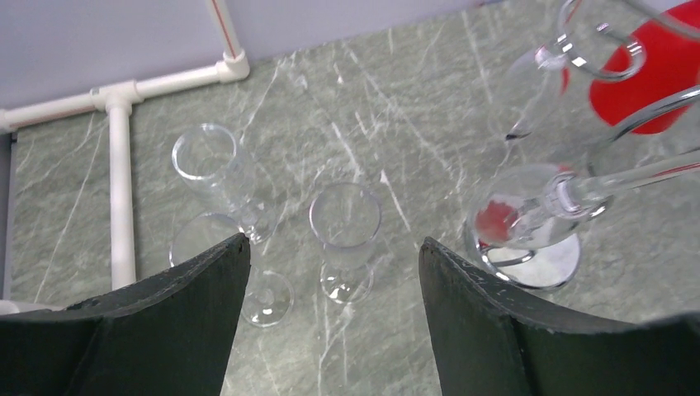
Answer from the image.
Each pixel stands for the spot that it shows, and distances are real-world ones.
Q: I'm wondering how far the point at (567, 332) is from the point at (321, 288).
A: roughly 41.4 cm
Q: the point at (567, 332) further from lens than the point at (305, 269)
A: no
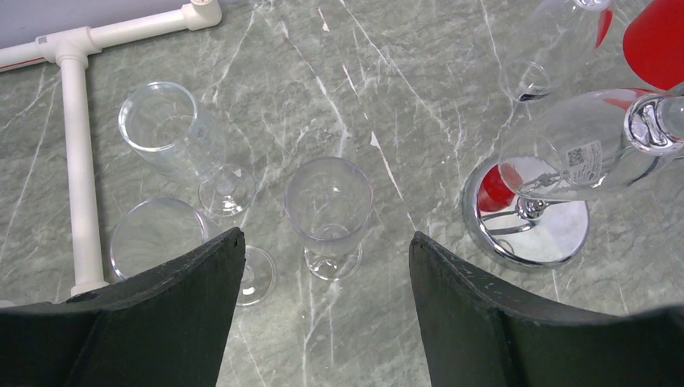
Q: I'm wondering how far the point at (242, 339) is from the point at (303, 355).
A: roughly 6.9 cm
Q: the point at (241, 365) further from lens than the point at (430, 286)
A: yes
